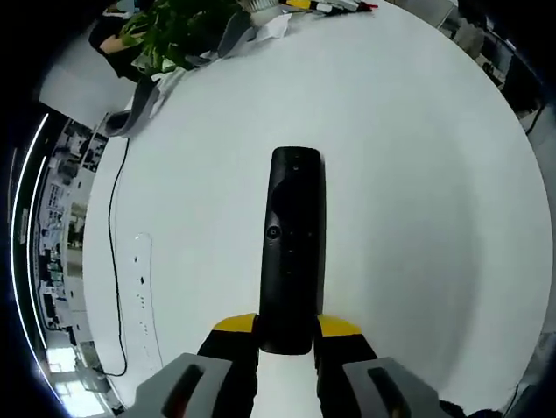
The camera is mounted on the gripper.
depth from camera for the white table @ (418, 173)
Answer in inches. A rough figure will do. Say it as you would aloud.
Five inches

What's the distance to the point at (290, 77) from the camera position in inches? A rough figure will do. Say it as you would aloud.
Seven inches

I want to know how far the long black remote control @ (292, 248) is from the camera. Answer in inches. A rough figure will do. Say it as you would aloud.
Five inches

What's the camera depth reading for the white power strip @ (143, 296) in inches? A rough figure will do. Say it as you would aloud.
Eight inches

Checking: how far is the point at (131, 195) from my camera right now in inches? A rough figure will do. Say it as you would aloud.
Ten inches

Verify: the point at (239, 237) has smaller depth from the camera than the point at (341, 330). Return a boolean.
False

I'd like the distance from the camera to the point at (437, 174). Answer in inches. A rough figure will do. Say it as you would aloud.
Four inches

